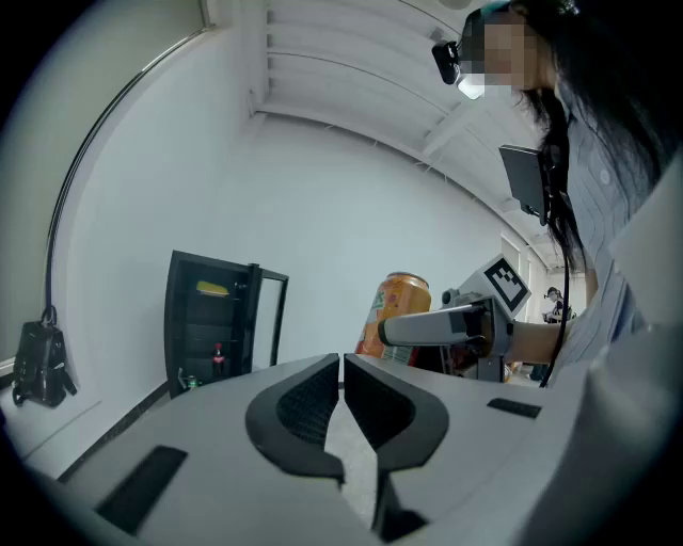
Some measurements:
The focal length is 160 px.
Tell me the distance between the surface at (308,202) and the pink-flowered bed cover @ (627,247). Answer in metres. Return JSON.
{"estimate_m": null}
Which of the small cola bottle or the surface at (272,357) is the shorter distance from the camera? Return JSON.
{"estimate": "small cola bottle"}
